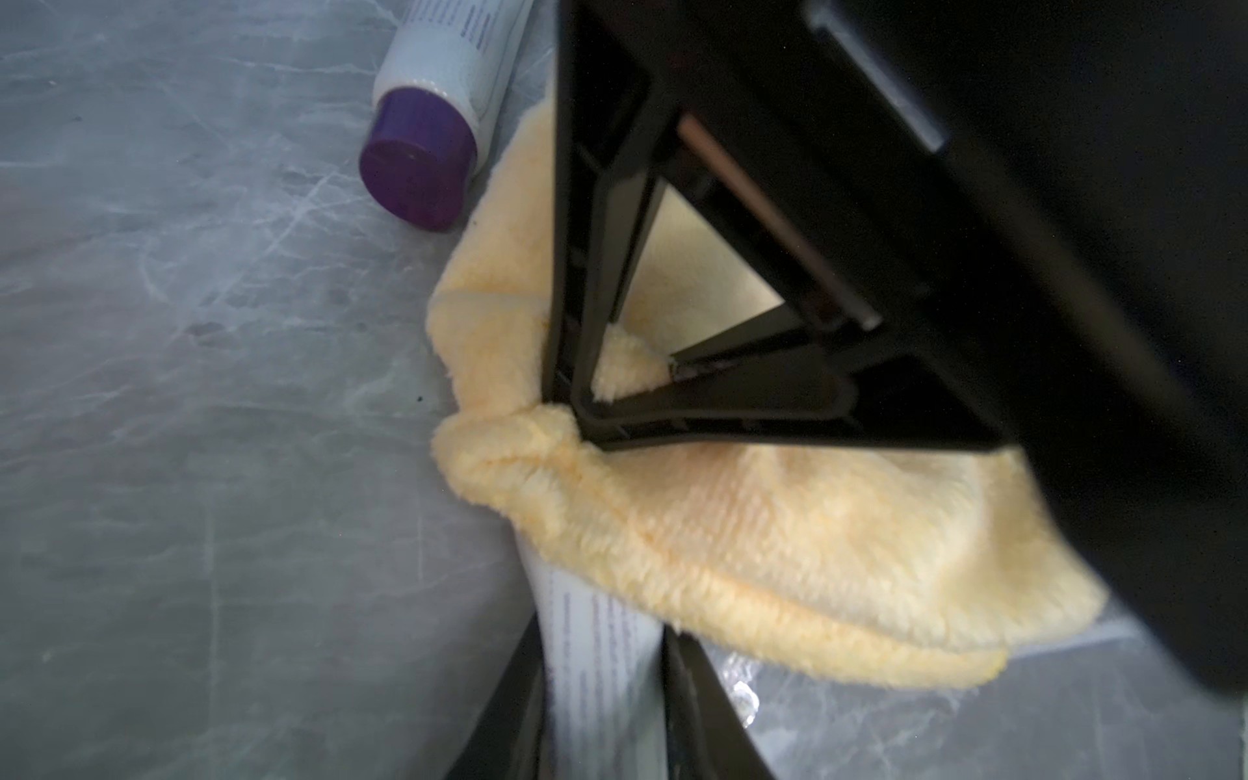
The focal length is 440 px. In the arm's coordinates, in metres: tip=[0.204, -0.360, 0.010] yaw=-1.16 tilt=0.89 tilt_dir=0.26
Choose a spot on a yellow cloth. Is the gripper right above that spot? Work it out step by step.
Yellow cloth: pixel (775, 539)
Going straight down, the gripper lands at: (614, 630)
Gap right in the picture ≈ 0.024 m
Gap up in the picture ≈ 0.015 m
Picture right, in the arm's axes = (cos(yaw), sin(yaw)) = (cos(-1.16), sin(-1.16)) = (0.399, -0.917)
Picture up, in the arm's axes = (-sin(yaw), cos(yaw)) = (0.917, 0.399)
Move = gap right × picture right + gap up × picture up = 0.024 × (0.399, -0.917) + 0.015 × (0.917, 0.399) = (0.023, -0.016) m
Goal = tip + move = (0.204, -0.360) + (0.023, -0.016) = (0.227, -0.376) m
Distance to move = √(0.023² + (-0.016)²) = 0.028 m
Lined up (within 0.02 m)? 0.028 ≥ 0.02, so no
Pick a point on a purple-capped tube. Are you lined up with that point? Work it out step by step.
Purple-capped tube: pixel (420, 156)
Going straight down, the gripper lands at: (614, 630)
Gap right in the picture ≈ -0.052 m
Gap up in the picture ≈ 0.100 m
Picture right, in the arm's axes = (cos(yaw), sin(yaw)) = (cos(-1.16), sin(-1.16)) = (0.399, -0.917)
Picture up, in the arm's axes = (-sin(yaw), cos(yaw)) = (0.917, 0.399)
Move = gap right × picture right + gap up × picture up = -0.052 × (0.399, -0.917) + 0.100 × (0.917, 0.399) = (0.071, 0.088) m
Goal = tip + move = (0.204, -0.360) + (0.071, 0.088) = (0.275, -0.272) m
Distance to move = √(0.071² + 0.088²) = 0.113 m
Lined up (within 0.02 m)? 0.113 ≥ 0.02, so no
